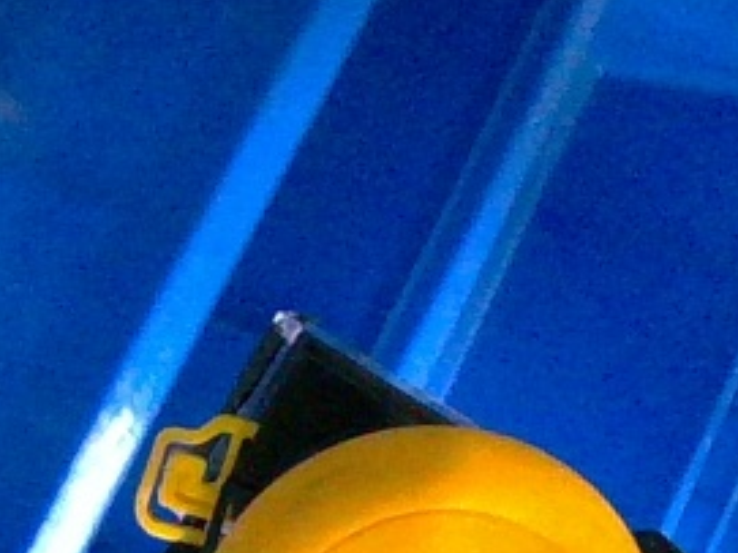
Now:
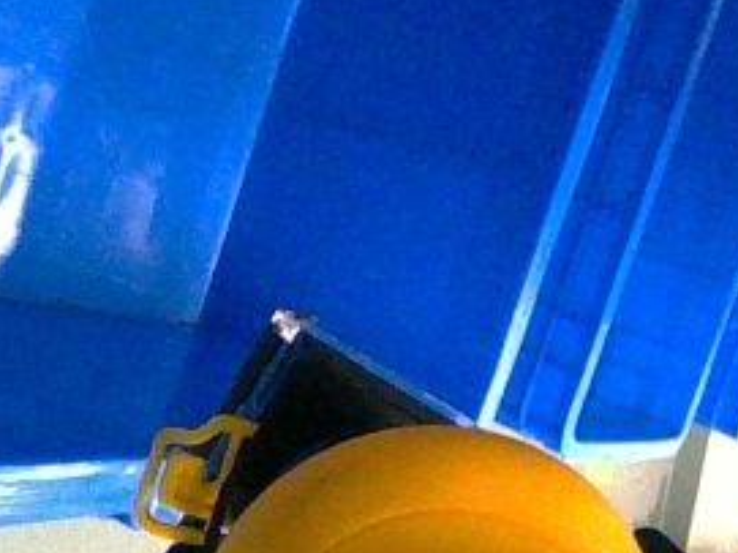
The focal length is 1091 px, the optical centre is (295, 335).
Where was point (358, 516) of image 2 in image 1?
moved
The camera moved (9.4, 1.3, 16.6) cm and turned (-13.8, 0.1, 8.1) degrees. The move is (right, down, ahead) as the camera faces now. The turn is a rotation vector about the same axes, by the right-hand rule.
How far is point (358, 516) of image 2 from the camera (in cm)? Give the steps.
In image 1: it moved, so can't triangulate
Depth ≈ 7.9 cm
